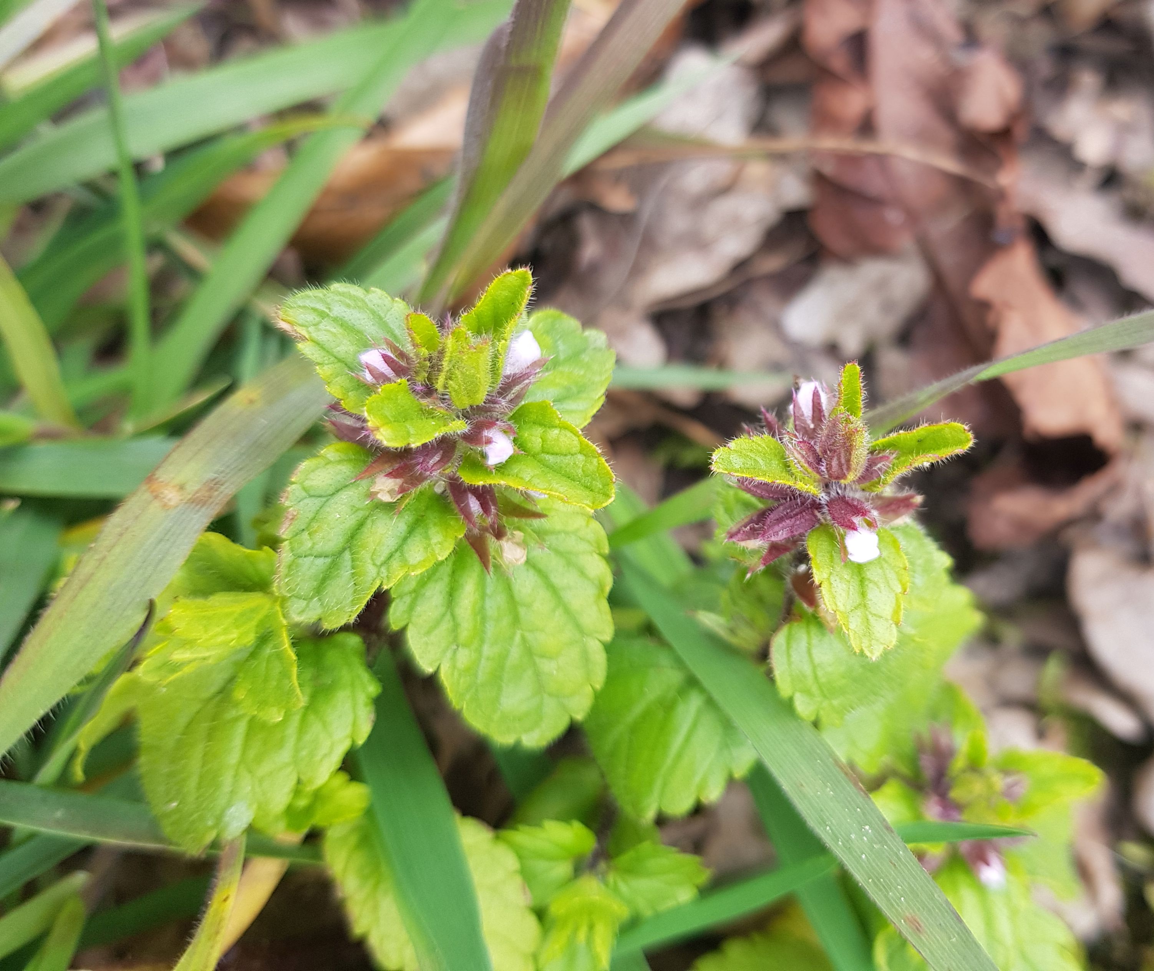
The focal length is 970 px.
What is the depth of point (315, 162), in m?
0.123
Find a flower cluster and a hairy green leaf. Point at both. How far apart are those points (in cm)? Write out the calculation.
Flower cluster: pixel (829, 472), depth ≈ 7.7 cm
Hairy green leaf: pixel (234, 742), depth ≈ 7.9 cm
Offset in the image plane ≈ 5.3 cm
Depth offset = 7.9 - 7.7 = 0.2 cm
Total distance = √(offset in the image plane² + depth offset²) = √(5.3² + 0.2²) = 5.3 cm
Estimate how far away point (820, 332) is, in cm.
14.8
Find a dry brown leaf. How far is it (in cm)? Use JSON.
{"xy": [1042, 324], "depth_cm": 13.7}
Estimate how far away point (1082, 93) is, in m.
0.153
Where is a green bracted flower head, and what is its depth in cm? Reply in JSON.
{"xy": [465, 418], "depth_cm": 7.6}
